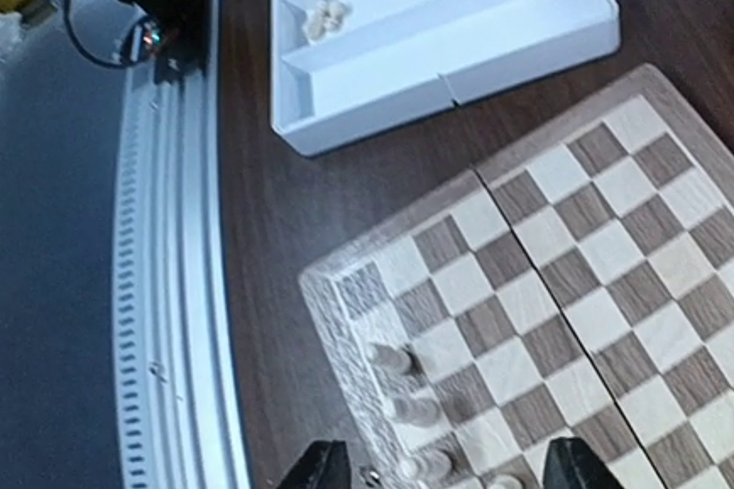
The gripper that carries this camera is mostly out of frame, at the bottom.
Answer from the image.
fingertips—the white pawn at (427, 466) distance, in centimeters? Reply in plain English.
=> The distance separating the white pawn at (427, 466) from the fingertips is 23.7 cm.
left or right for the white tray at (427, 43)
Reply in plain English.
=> Measured against the claw, the white tray at (427, 43) lies left.
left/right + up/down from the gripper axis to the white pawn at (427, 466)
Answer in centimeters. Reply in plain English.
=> The alignment correction needed for the white pawn at (427, 466) in the gripper's frame is 0.9 cm to the left and 19.1 cm down.
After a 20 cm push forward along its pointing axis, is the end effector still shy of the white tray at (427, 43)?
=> yes
